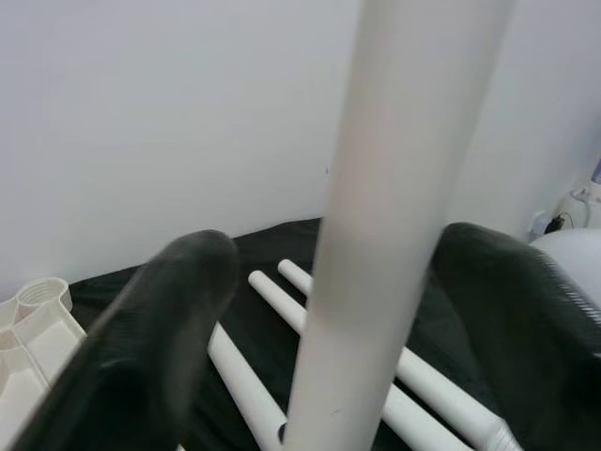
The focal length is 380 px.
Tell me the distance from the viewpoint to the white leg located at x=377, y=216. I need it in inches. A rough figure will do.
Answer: 3 inches or so.
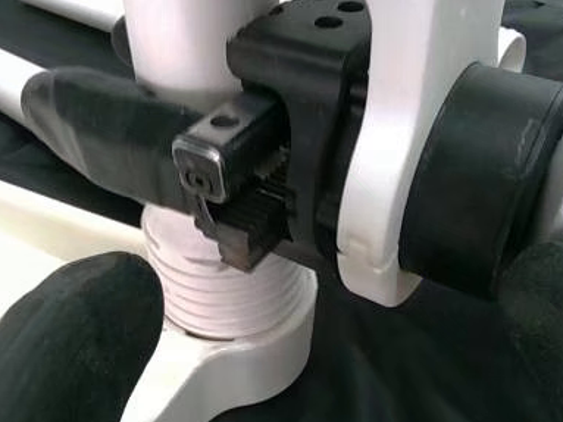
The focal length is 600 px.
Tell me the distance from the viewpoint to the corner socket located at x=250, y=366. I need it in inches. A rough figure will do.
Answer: 8 inches or so.
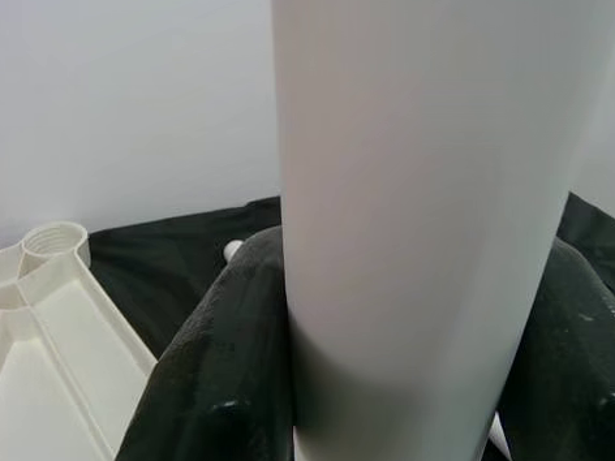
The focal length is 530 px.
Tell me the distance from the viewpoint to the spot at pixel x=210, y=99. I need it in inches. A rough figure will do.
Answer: 20 inches or so.
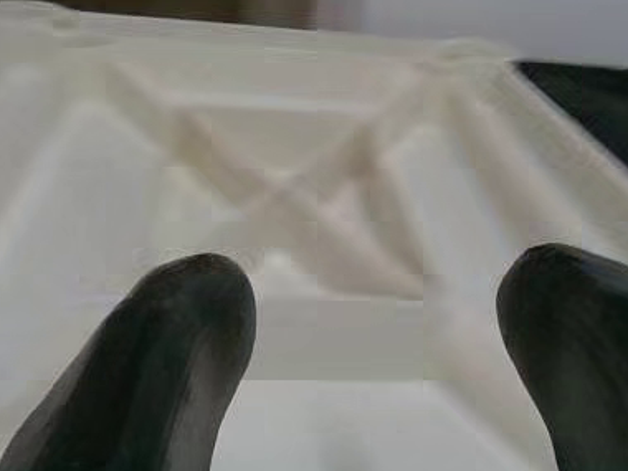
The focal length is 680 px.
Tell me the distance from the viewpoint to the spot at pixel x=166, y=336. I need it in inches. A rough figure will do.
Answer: 3 inches or so.
